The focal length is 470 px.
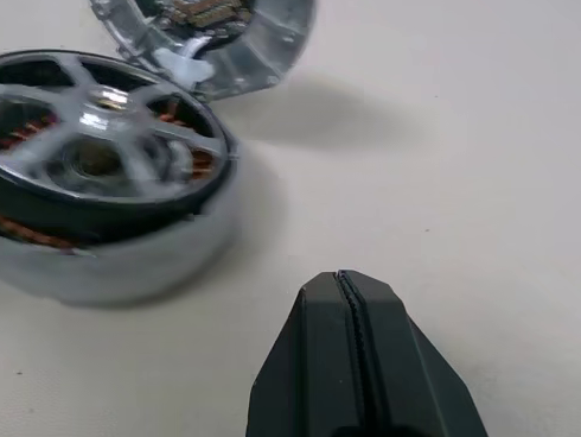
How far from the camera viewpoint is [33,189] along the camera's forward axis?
0.124 metres

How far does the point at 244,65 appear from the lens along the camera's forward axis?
0.620 ft

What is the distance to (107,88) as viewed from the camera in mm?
167

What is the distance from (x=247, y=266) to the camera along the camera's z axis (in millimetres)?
159

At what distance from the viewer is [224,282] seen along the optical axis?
0.155 meters

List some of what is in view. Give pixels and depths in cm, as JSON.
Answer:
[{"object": "motor housing", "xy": [104, 265], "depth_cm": 13.6}, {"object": "lid", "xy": [266, 35], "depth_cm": 18.4}, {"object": "spoked rotor", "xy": [87, 130], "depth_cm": 14.3}]

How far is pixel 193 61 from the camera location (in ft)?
0.620

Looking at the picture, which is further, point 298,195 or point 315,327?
point 298,195

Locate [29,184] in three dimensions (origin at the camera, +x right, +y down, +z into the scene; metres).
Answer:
(-0.070, -0.009, 0.124)

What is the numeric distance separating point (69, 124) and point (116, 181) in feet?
0.078

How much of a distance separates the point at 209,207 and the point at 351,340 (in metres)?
0.088

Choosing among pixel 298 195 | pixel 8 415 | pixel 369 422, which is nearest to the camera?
pixel 369 422

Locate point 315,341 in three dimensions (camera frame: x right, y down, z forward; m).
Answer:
(0.004, 0.018, 0.068)

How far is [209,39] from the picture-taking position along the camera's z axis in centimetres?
18.6

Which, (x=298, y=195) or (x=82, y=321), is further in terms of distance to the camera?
(x=298, y=195)

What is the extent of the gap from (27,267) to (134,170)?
1.70 inches

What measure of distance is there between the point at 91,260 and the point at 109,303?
2.2cm

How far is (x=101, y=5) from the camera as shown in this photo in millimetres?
175
